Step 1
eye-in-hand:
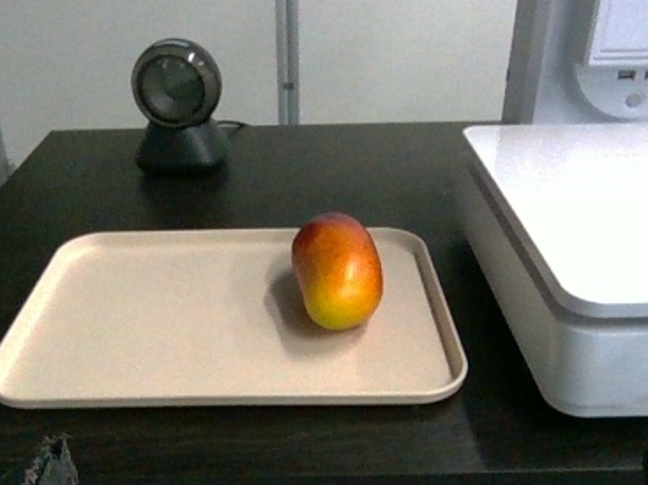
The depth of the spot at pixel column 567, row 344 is 378 millimetres.
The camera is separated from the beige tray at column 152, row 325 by 494 millimetres.
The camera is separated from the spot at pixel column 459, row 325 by 494 millimetres.
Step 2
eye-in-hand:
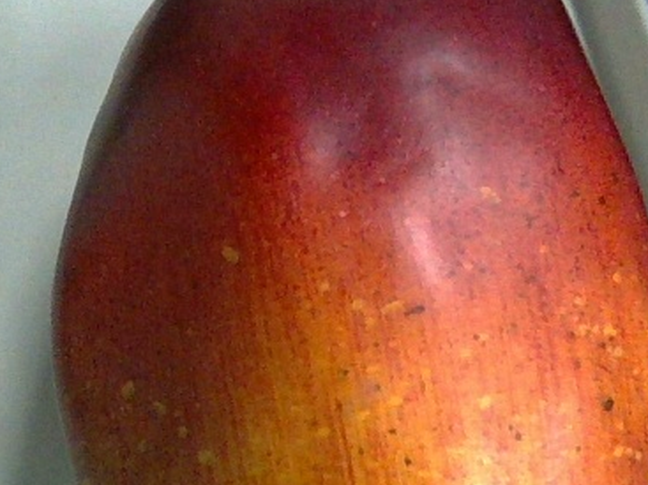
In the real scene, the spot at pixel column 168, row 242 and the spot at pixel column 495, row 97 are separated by 32 millimetres, point to point.
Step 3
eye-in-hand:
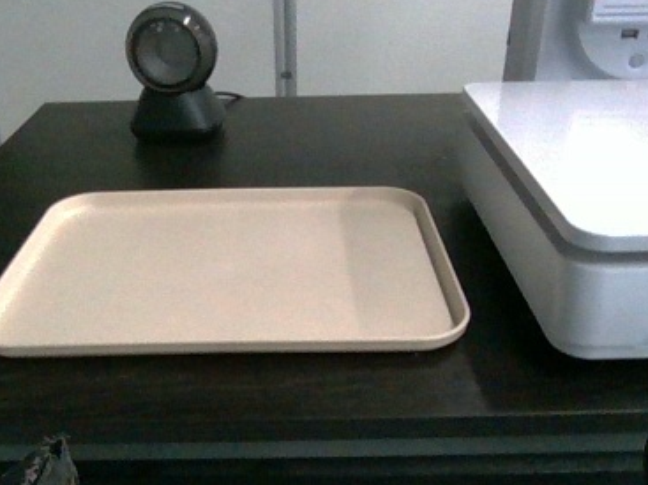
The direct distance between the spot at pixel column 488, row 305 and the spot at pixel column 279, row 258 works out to 150 millimetres.
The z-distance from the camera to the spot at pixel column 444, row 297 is 461 millimetres.
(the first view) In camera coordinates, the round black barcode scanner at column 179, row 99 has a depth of 732 millimetres.
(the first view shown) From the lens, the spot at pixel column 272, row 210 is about 669 millimetres away.
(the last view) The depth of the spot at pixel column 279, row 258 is 510 millimetres.
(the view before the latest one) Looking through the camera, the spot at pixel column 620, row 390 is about 61 millimetres away.
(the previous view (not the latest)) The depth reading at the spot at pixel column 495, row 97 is 65 millimetres.
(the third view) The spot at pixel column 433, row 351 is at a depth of 412 millimetres.
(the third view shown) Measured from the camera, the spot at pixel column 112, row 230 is 554 millimetres away.
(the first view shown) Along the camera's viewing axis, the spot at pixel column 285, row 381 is 439 millimetres out.
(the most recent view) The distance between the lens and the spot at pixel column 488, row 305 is 453 millimetres.
